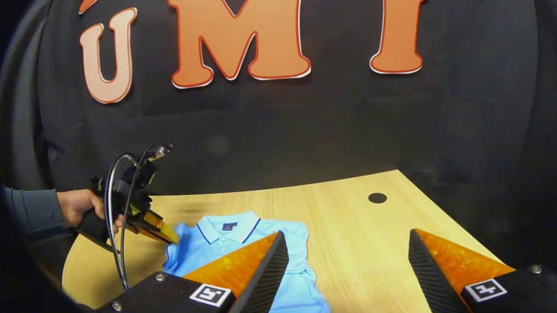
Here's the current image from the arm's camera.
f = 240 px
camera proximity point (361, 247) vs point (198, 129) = Point (361, 247).
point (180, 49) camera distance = 48.7cm.
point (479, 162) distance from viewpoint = 54.6cm.
